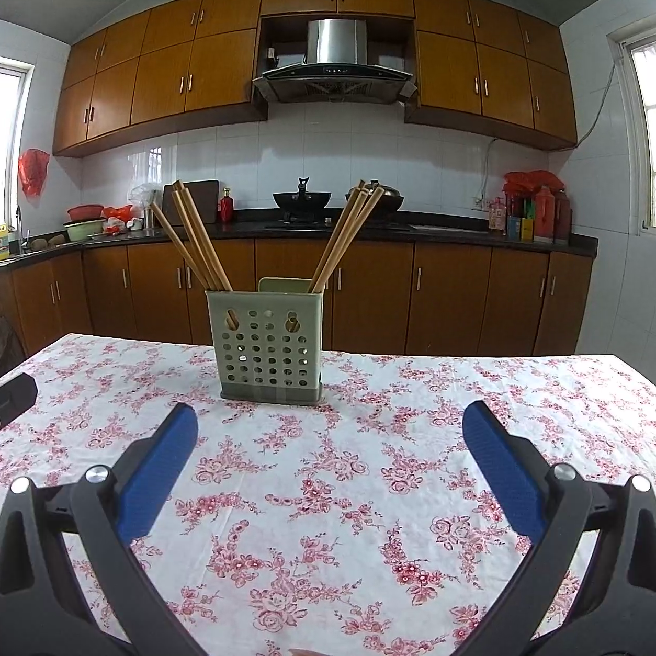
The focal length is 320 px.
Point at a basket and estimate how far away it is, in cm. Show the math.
Position in the image: (269, 359)
Endpoints: (264, 278), (264, 402)
Size in the image = 402 - 278 = 124 px
Actual size ≈ 15.2 cm
Distance = focal length × actual size / size in the image = 320 × 15.2 / 124 = 39.2 cm
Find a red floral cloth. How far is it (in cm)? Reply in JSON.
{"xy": [348, 524], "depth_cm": 21.5}
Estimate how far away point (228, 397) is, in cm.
38.1
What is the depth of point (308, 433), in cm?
32.8
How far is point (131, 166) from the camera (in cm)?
182.4
